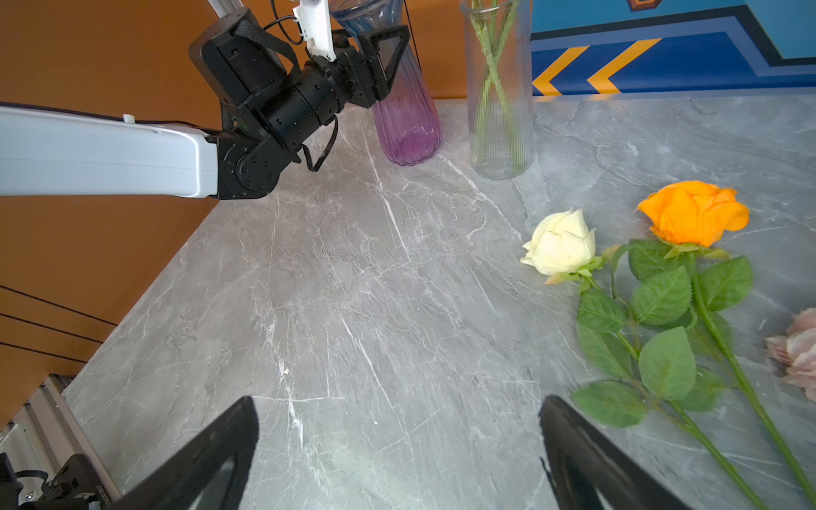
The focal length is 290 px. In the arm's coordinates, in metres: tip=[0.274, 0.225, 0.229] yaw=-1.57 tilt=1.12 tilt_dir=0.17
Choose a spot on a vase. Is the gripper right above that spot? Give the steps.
Vase: at (497, 22)
Where the gripper would land: (473, 446)
Error right in the image ≈ 0.096 m
Error up in the image ≈ 0.318 m
Image right, in the arm's axes = (cos(yaw), sin(yaw)) = (cos(-1.57), sin(-1.57)) = (0.001, -1.000)
Image up, in the arm's axes = (-sin(yaw), cos(yaw)) = (1.000, 0.001)
Move = error right * image right + error up * image up = 0.096 * (0.001, -1.000) + 0.318 * (1.000, 0.001) = (0.318, -0.096) m
Target = tip + move = (0.274, 0.225) + (0.318, -0.096) = (0.592, 0.129) m
Length of the move = sqrt(0.318^2 + (-0.096)^2) = 0.332 m
Lined up (within 0.02 m)? 0.332 >= 0.02, so no
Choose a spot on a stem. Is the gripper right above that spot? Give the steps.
Stem: at (721, 344)
Where the gripper would land: (473, 446)
Error right in the image ≈ 0.210 m
Error up in the image ≈ 0.060 m
Image right, in the arm's axes = (cos(yaw), sin(yaw)) = (cos(-1.57), sin(-1.57)) = (0.001, -1.000)
Image up, in the arm's axes = (-sin(yaw), cos(yaw)) = (1.000, 0.001)
Move = error right * image right + error up * image up = 0.210 * (0.001, -1.000) + 0.060 * (1.000, 0.001) = (0.060, -0.210) m
Target = tip + move = (0.274, 0.225) + (0.060, -0.210) = (0.334, 0.015) m
Length of the move = sqrt(0.060^2 + (-0.210)^2) = 0.218 m
Lined up (within 0.02 m)? 0.218 >= 0.02, so no
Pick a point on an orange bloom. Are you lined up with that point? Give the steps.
Orange bloom: at (692, 209)
Where the gripper would land: (473, 446)
Error right in the image ≈ 0.230 m
Error up in the image ≈ 0.163 m
Image right, in the arm's axes = (cos(yaw), sin(yaw)) = (cos(-1.57), sin(-1.57)) = (0.001, -1.000)
Image up, in the arm's axes = (-sin(yaw), cos(yaw)) = (1.000, 0.001)
Move = error right * image right + error up * image up = 0.230 * (0.001, -1.000) + 0.163 * (1.000, 0.001) = (0.163, -0.230) m
Target = tip + move = (0.274, 0.225) + (0.163, -0.230) = (0.437, -0.005) m
Length of the move = sqrt(0.163^2 + (-0.230)^2) = 0.282 m
Lined up (within 0.02 m)? 0.282 >= 0.02, so no
